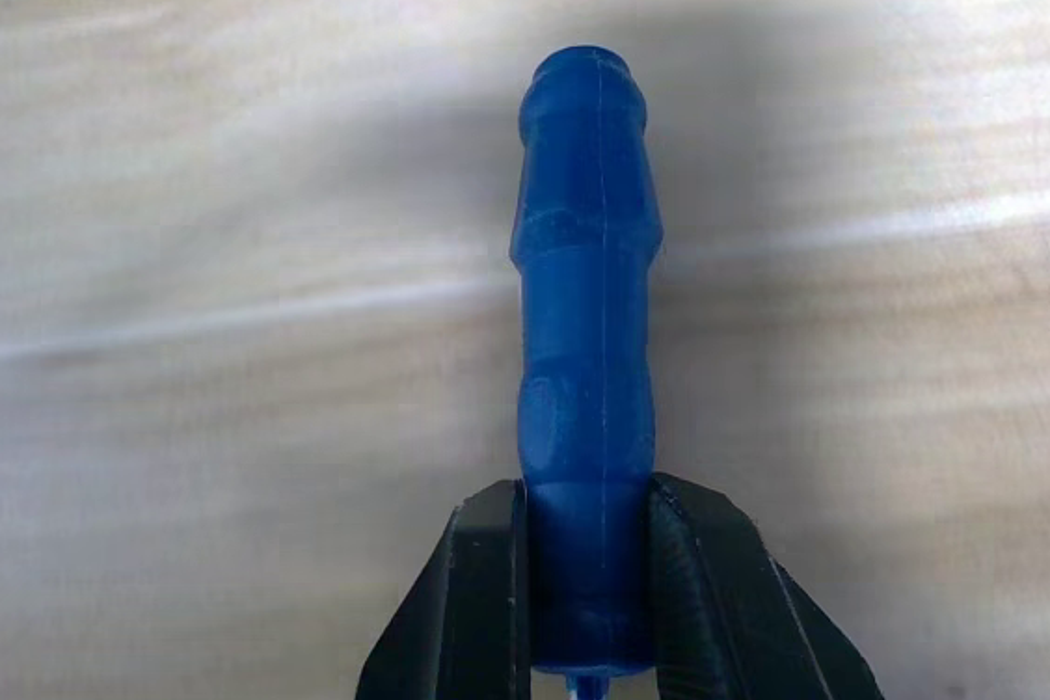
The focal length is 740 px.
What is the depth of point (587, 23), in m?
0.137
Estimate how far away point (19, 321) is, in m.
0.130
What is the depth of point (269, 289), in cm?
12.6
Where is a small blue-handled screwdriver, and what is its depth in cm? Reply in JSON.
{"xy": [585, 425], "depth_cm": 9.1}
